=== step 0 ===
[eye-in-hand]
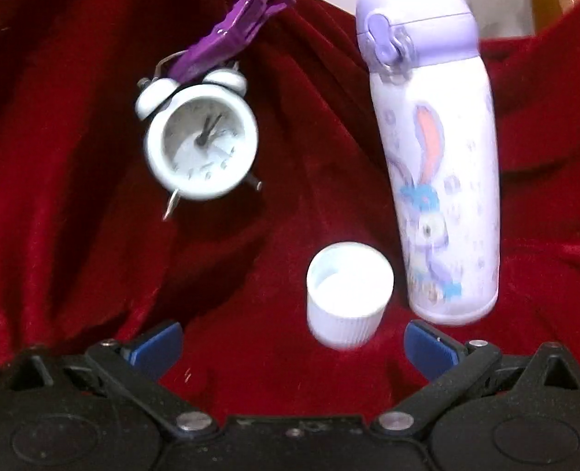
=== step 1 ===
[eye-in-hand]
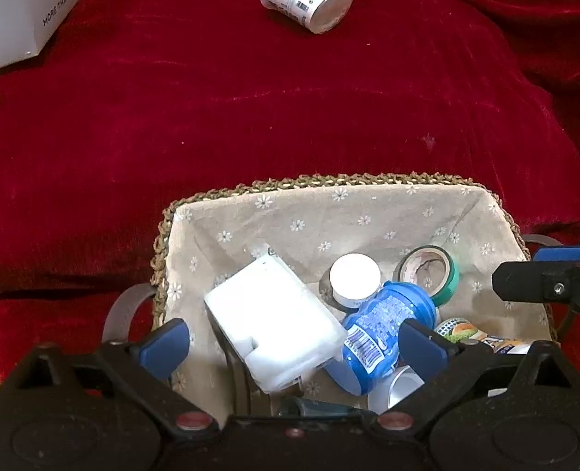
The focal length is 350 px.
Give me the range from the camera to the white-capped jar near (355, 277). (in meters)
0.246
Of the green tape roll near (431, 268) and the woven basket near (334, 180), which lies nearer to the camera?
woven basket
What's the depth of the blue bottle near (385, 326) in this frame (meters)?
0.211
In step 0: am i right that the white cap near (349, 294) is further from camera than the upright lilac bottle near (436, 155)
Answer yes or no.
Yes.
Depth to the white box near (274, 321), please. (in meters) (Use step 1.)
0.184
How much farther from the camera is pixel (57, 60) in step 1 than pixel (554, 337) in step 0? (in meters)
0.065
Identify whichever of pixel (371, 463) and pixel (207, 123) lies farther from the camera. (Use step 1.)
pixel (207, 123)
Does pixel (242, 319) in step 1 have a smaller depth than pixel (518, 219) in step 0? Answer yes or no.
Yes.
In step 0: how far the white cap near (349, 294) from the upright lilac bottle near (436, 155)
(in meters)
0.092
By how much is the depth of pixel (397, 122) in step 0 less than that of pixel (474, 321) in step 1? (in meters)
0.103
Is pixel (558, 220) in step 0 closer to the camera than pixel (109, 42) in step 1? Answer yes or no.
Yes.
